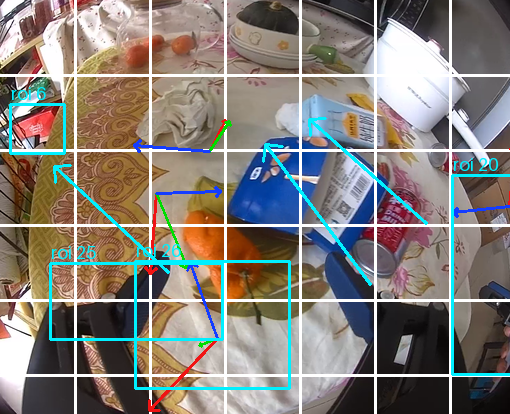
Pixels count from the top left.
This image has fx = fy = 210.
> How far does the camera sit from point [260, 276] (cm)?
about 16.3 centimetres
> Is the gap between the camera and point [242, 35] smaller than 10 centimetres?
no
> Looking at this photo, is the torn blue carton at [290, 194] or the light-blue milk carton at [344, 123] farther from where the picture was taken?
the light-blue milk carton
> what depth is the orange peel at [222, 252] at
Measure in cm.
about 13.8 centimetres
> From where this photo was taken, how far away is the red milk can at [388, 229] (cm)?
about 15.3 centimetres
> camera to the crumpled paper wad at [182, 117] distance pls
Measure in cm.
about 17.1 centimetres
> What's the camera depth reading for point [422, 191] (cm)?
about 25.2 centimetres
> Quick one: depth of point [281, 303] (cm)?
about 15.7 centimetres
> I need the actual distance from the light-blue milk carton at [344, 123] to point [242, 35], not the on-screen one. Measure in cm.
about 22.2 centimetres
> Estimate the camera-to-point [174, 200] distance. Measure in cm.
about 17.3 centimetres
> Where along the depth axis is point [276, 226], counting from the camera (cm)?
about 14.3 centimetres
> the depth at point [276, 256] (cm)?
about 17.2 centimetres
